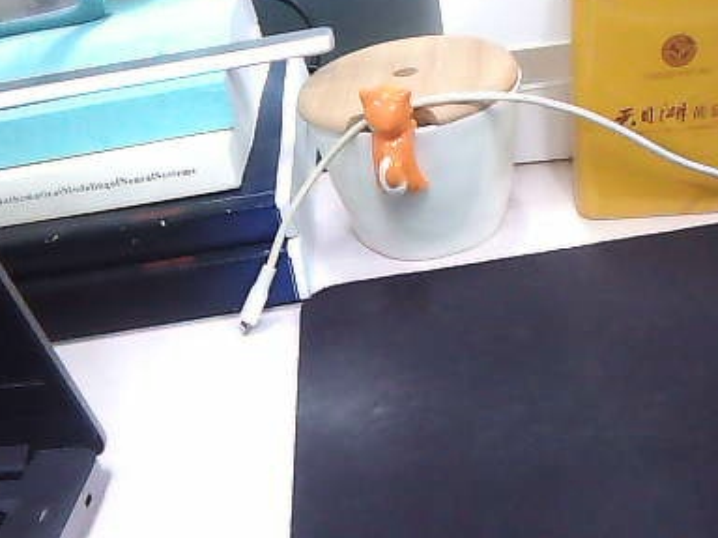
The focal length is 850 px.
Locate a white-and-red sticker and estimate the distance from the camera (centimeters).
Can't see any white-and-red sticker
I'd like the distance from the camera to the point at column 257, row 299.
38.3 cm
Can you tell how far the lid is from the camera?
40.3 cm
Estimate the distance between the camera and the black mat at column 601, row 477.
28.0 cm
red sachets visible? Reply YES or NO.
NO
